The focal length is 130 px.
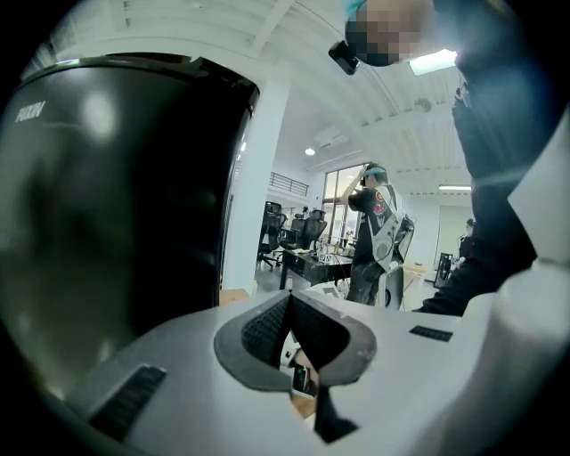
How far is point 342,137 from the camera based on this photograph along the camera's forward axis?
4749 mm

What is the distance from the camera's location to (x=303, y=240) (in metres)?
2.244

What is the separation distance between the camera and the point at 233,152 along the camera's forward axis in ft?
0.307

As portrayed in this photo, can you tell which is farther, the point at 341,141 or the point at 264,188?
the point at 341,141

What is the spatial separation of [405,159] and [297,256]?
3161mm

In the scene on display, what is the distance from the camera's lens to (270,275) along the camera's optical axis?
2.010 m

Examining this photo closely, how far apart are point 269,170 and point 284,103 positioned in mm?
705

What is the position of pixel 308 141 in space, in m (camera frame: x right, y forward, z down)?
(0.961, 5.492, -3.732)

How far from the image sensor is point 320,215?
2095mm

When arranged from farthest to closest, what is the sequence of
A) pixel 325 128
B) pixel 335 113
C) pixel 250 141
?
pixel 325 128 → pixel 335 113 → pixel 250 141

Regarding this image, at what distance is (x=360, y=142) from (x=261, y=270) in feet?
8.944

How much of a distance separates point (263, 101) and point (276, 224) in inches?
63.34

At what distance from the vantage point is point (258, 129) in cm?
91.4

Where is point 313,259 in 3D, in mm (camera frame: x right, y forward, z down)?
(219, 1074, 297)

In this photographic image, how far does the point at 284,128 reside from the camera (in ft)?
16.013

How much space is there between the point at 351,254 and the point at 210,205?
163.2cm

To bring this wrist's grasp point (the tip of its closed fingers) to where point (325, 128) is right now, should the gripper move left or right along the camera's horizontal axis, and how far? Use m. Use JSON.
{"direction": "right", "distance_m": 1.469}

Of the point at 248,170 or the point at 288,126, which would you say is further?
the point at 288,126

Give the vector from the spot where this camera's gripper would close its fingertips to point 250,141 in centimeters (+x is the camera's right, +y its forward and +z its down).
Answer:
(-28.1, 78.6, -67.1)

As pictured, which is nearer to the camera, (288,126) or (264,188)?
(264,188)

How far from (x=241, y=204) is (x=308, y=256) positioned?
2.334 ft

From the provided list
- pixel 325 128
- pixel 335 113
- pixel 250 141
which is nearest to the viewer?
pixel 250 141

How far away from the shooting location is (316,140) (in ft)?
17.452

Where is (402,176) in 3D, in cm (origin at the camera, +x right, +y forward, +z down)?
(296.4, 274.8, -121.1)

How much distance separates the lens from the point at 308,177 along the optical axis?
775.3 centimetres

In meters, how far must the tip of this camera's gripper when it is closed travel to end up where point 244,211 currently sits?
0.898
